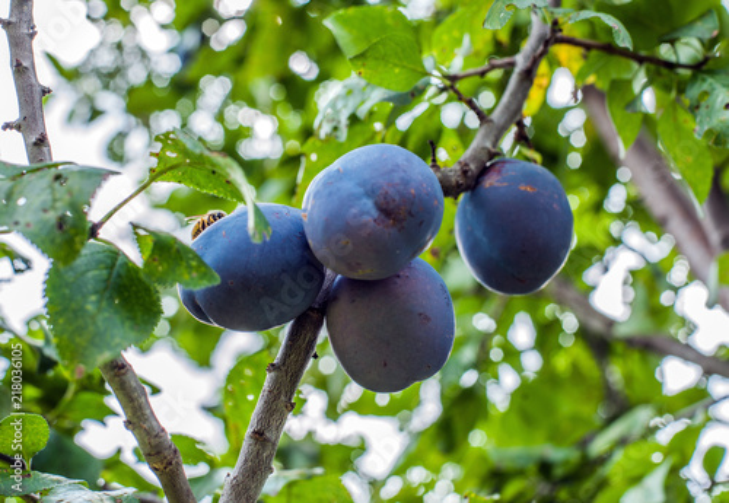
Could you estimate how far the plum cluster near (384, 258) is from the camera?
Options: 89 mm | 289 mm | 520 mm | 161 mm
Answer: 289 mm
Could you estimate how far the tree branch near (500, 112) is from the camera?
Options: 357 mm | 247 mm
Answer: 357 mm
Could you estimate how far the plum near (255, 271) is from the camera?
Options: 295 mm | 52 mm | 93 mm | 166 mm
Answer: 295 mm
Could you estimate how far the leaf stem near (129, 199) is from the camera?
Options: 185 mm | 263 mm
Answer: 263 mm
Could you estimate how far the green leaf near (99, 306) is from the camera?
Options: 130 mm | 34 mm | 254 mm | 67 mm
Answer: 254 mm
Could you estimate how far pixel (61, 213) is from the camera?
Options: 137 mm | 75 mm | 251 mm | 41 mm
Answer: 251 mm
